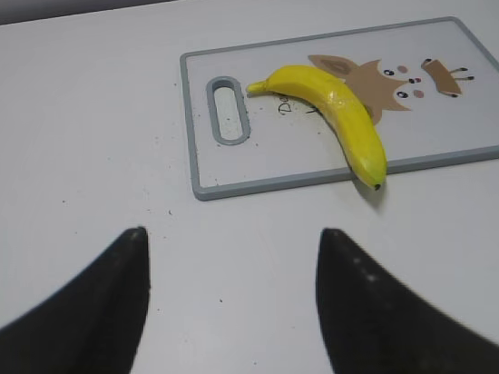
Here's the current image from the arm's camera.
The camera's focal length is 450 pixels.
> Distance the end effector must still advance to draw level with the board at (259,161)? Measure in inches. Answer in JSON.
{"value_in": 12.4}
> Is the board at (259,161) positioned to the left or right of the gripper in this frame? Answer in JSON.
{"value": "right"}
